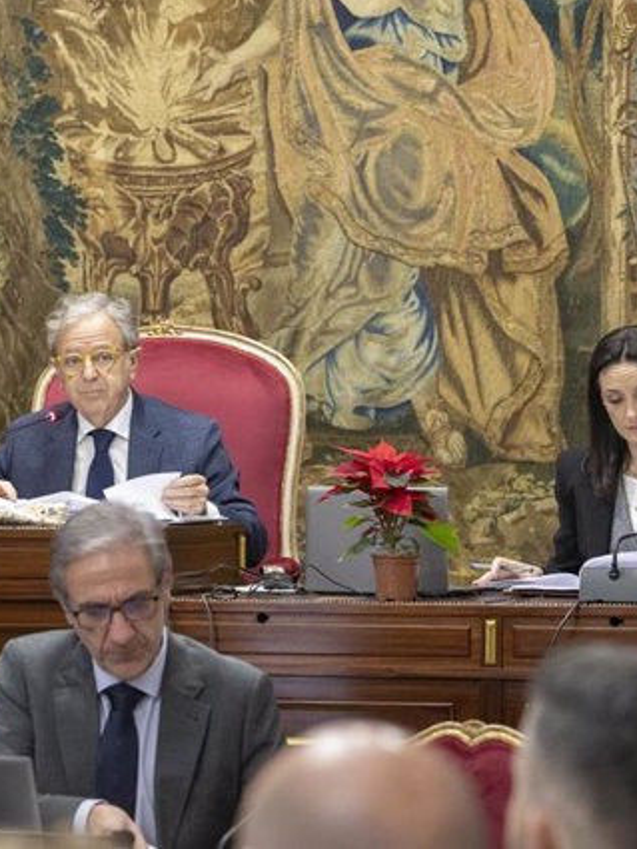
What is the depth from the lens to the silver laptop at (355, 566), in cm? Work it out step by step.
Edge pixels: (303, 558), (449, 558)
True size across the view ~ 34.2 cm
Apparent size = 449 - 303 = 146 px
Focal length ~ 4720 px
Depth = focal length * true size / apparent size = 4720 * 34.2 / 146 = 1105.6 cm
